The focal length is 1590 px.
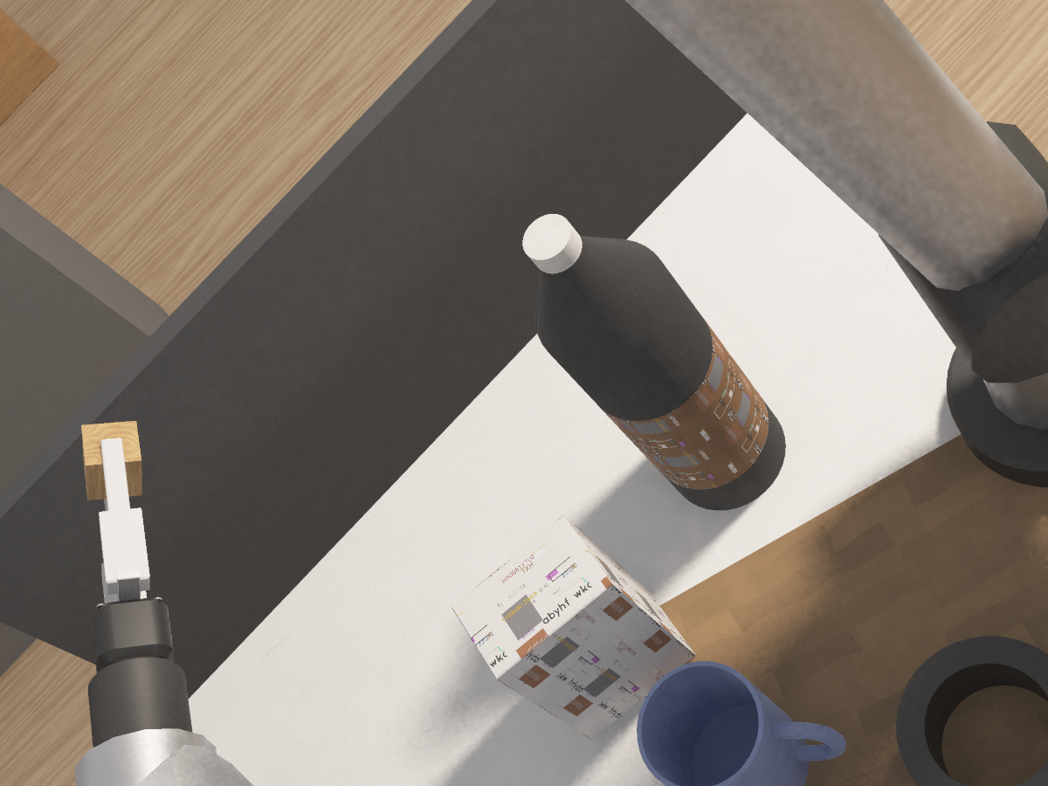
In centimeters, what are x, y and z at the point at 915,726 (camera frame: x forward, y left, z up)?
(95.2, -23.5, -20.0)

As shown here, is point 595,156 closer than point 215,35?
Yes

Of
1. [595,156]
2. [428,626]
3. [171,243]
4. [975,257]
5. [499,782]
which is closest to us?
[975,257]

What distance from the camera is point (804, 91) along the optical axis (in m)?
0.681

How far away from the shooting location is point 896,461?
1.084 m

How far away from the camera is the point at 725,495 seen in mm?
1103

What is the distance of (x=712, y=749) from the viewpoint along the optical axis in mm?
1048

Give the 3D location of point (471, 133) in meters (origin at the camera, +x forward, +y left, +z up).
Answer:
(1.270, 0.042, 0.208)

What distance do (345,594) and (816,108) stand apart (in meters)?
0.669

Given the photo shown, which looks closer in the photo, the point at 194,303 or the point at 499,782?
the point at 499,782

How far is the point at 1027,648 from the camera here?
37.14 inches

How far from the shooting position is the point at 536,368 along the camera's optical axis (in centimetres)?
125.1

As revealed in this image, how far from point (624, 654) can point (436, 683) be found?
0.625 ft

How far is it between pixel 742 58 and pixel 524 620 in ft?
1.438

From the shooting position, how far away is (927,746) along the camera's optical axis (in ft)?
3.100

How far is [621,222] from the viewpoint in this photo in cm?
144.4

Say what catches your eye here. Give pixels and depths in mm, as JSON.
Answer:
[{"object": "box", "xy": [571, 630], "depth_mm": 980}, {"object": "block", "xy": [96, 457], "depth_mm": 970}]

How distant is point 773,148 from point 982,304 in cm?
42.5
